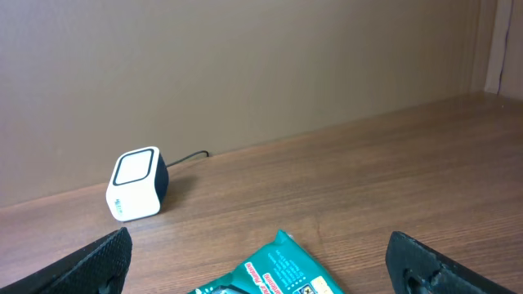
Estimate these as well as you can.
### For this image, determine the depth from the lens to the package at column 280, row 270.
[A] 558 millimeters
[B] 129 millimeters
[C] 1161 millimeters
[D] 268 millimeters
[D]

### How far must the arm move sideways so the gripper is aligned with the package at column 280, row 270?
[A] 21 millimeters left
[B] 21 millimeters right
[B]

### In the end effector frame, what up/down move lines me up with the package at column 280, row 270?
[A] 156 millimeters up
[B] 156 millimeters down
[B]

